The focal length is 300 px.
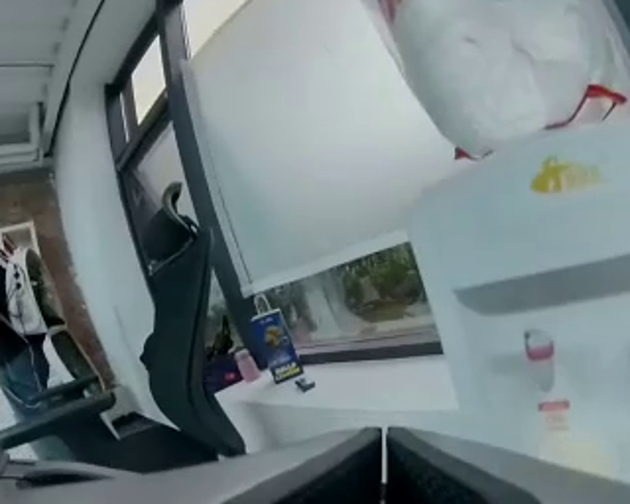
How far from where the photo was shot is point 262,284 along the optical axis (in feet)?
4.64

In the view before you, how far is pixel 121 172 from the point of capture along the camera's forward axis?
1995mm

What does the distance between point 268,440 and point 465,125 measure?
1232 millimetres

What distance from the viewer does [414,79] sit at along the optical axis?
1.091 feet

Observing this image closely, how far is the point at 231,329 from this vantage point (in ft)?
5.15

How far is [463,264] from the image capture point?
233mm

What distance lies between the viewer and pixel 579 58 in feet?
0.60

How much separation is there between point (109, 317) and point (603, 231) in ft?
7.59

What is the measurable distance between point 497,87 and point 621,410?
1.176 ft

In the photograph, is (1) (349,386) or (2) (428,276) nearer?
(2) (428,276)

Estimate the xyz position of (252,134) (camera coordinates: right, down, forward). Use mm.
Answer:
(-273, -496, 1255)

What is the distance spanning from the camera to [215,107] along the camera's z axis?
137.3 cm

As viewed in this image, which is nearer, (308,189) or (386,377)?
(386,377)

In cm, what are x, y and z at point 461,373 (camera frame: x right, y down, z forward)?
(14.1, 12.0, 25.2)

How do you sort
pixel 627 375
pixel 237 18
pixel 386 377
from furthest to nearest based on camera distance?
pixel 237 18 → pixel 386 377 → pixel 627 375

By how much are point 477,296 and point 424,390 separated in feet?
1.94

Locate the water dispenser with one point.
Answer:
(595, 292)

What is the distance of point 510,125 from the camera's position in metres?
0.25
